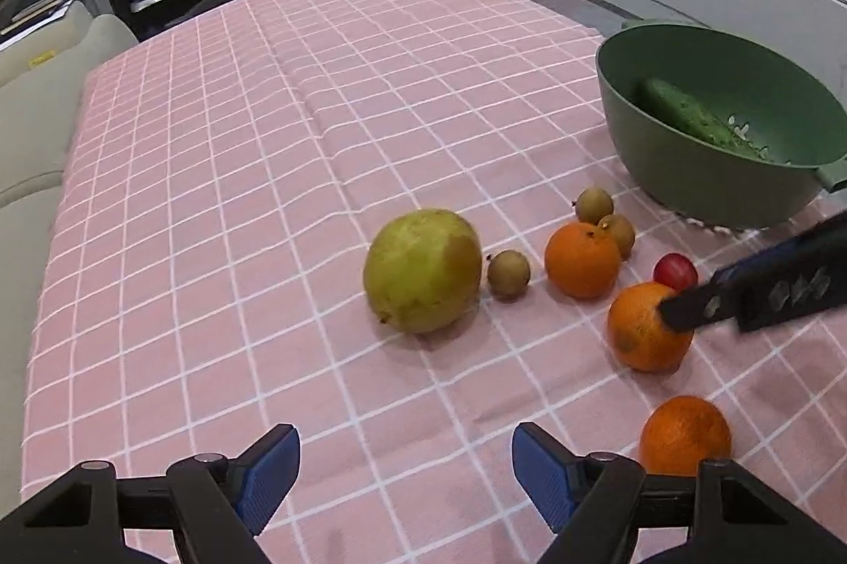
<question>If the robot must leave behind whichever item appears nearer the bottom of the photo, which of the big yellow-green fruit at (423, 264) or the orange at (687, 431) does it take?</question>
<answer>the big yellow-green fruit</answer>
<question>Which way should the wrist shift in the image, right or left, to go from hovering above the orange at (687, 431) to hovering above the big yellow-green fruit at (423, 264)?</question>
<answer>left</answer>
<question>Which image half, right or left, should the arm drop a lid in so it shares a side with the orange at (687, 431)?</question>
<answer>right</answer>
